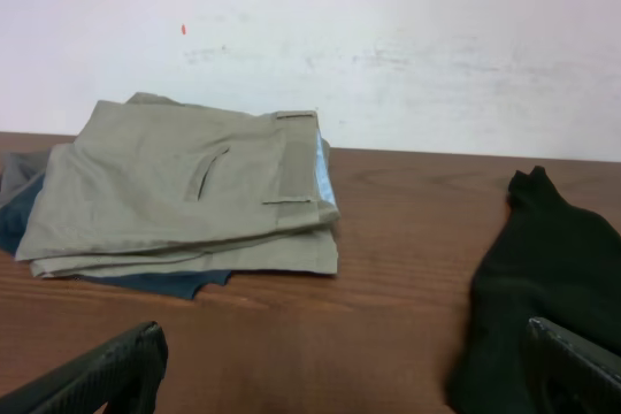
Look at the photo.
**What's the left-right separation from the fingertips to the dark fabric at (x=2, y=228) in metres?**
0.334 left

**Estimate depth: the dark fabric at (x=2, y=228). Report lengths in metres.**
0.361

